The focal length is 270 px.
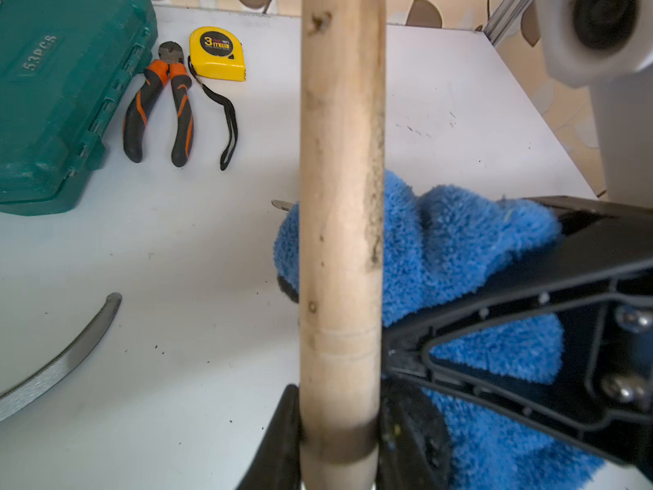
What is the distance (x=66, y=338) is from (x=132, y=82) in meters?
0.24

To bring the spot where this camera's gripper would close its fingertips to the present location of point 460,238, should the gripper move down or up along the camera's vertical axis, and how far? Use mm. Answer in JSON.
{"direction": "up", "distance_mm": 52}

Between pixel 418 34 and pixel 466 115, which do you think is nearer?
pixel 466 115

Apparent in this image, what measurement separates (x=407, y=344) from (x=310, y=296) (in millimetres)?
38

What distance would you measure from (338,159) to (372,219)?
1.5cm

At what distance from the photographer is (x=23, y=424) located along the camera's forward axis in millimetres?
187

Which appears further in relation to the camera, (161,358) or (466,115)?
(466,115)

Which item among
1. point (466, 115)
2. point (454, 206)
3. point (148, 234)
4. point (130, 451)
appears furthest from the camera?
point (466, 115)

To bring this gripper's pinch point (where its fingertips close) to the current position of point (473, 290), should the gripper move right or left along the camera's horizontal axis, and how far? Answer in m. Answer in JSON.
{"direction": "right", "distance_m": 0.038}

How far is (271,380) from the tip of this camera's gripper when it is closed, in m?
0.15

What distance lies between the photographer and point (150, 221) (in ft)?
0.83

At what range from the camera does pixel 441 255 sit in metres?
0.08

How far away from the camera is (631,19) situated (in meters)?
0.06

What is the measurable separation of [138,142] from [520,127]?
565 millimetres

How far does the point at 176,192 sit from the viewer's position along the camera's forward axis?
0.877 ft

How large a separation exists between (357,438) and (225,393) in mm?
186

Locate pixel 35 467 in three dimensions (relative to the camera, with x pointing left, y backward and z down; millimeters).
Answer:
(181, -181, 131)

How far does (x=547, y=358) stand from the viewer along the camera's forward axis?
3.43 inches

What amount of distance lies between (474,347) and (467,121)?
448 millimetres

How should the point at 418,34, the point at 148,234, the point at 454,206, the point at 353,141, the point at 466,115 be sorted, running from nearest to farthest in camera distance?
1. the point at 353,141
2. the point at 454,206
3. the point at 148,234
4. the point at 466,115
5. the point at 418,34

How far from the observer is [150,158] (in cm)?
27.2

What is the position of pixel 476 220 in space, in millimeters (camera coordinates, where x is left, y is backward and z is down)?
(-45, -79, -7)

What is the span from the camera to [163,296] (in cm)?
23.3

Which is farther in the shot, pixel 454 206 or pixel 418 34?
pixel 418 34

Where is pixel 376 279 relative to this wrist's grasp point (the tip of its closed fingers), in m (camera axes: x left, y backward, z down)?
(-0.008, 0.027, -0.042)

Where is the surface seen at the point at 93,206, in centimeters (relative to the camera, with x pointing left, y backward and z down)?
(19.9, -24.5, -3.1)

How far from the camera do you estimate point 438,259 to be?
0.263 ft
